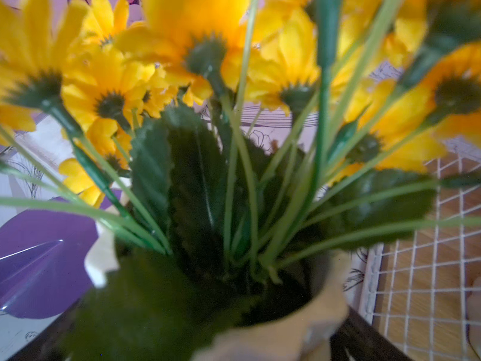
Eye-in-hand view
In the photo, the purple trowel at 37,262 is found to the left of the gripper.
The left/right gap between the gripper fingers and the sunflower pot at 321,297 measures 3.2 centimeters right.
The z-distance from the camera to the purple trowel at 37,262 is 13.1 centimeters.
